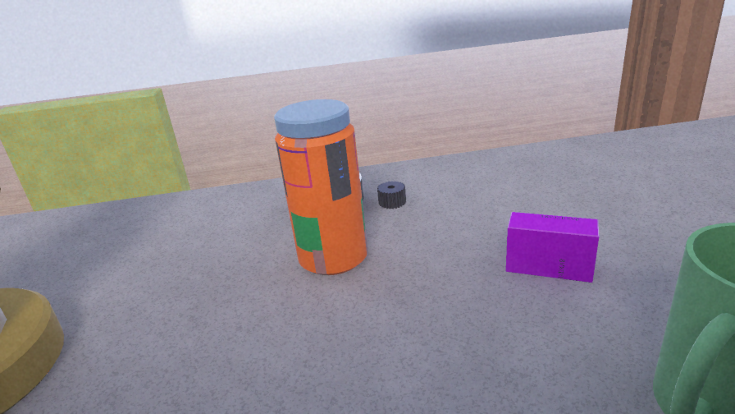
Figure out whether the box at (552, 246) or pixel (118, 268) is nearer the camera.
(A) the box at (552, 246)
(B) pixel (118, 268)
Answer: A
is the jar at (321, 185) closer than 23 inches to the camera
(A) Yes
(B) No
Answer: A
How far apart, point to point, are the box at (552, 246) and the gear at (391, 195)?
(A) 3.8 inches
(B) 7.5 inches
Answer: B
